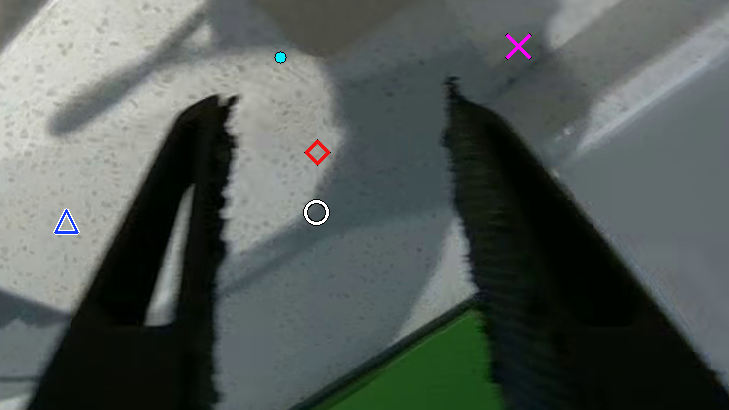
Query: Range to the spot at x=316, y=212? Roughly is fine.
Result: In camera coordinates, the spot at x=316, y=212 has a depth of 35 cm.
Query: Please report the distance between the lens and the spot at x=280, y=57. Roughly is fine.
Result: Measured from the camera, the spot at x=280, y=57 is 28 cm away.
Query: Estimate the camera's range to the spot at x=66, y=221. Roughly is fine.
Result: The z-distance from the camera to the spot at x=66, y=221 is 31 cm.
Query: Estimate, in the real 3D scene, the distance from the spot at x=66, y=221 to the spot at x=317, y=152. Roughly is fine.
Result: A string stretched from the spot at x=66, y=221 to the spot at x=317, y=152 would measure 13 cm.
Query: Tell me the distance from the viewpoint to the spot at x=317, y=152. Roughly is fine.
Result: The distance between the lens and the spot at x=317, y=152 is 32 cm.
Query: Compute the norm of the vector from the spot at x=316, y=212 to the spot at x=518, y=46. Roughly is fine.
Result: The distance from the spot at x=316, y=212 to the spot at x=518, y=46 is 12 cm.
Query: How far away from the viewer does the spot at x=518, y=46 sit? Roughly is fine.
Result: In this image, the depth of the spot at x=518, y=46 is roughly 31 cm.
